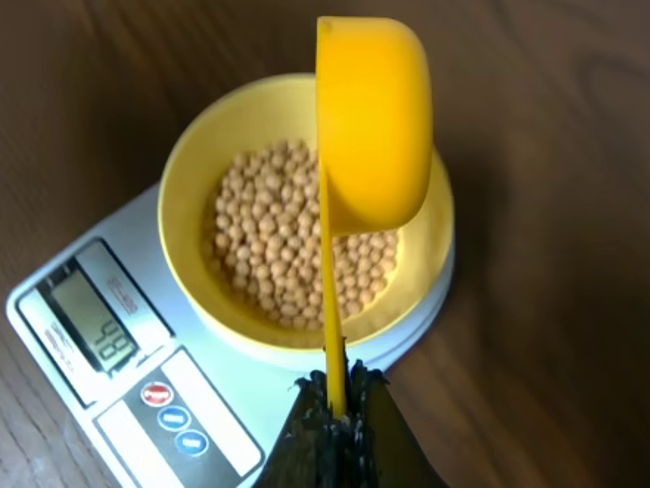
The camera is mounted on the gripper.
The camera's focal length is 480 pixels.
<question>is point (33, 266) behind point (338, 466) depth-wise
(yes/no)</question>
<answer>yes</answer>
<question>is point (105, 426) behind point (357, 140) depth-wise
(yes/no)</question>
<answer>yes</answer>
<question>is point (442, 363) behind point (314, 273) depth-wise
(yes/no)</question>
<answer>yes</answer>
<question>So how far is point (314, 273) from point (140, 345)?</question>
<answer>about 3.7 inches</answer>
